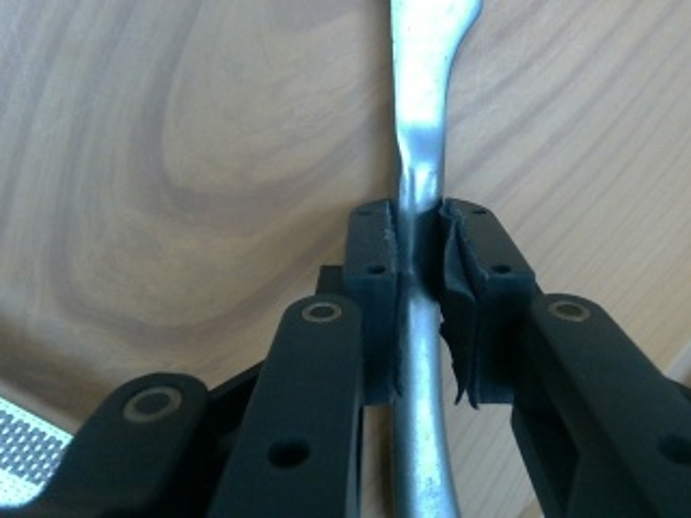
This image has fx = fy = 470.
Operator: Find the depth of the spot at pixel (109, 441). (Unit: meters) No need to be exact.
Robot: 0.06 meters.
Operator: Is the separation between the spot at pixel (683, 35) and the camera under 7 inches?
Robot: Yes.
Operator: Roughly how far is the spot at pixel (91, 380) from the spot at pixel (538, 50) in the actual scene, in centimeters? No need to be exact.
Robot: 12 centimeters.
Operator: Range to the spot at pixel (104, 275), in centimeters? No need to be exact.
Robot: 10 centimeters.
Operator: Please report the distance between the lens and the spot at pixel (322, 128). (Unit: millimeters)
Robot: 101 millimeters.
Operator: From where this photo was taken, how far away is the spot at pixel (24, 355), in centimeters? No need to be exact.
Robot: 10 centimeters.
